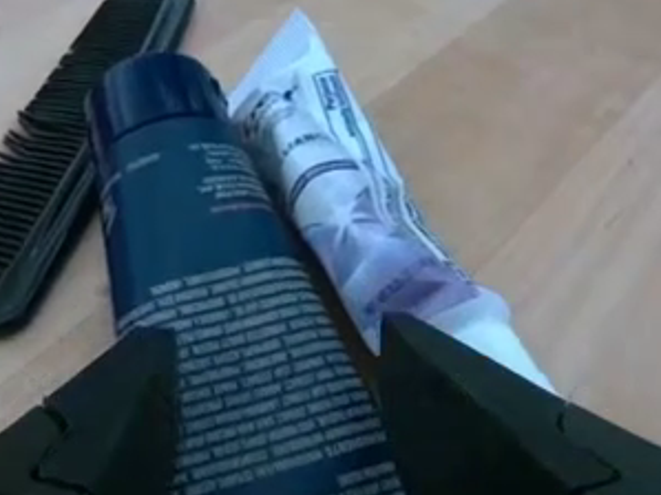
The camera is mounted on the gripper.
What's the distance from my viewpoint to the white sachet near column 345, row 195? A rough figure will do.
Answer: 12 centimeters
What's the distance from my viewpoint to the dark blue tube near column 213, row 250? A rough figure will do.
Answer: 12 centimeters
What's the distance from my viewpoint to the black comb near column 47, row 160? A rough figure will do.
Answer: 15 centimeters
What's the distance from my viewpoint to the spot at pixel column 129, row 438? A rough figure will do.
Answer: 7 centimeters
What's the distance from my viewpoint to the spot at pixel column 646, row 74? A rough figure will do.
Answer: 20 centimeters
What's the distance from my viewpoint to the spot at pixel column 113, row 401? A rough figure will do.
Answer: 7 centimeters
From where this photo was taken, how far away is the spot at pixel column 127, row 85? A rough figure will do.
Answer: 13 centimeters
Need depth of the spot at pixel column 613, row 295 from the camera. A rough figure will do.
Answer: 15 centimeters
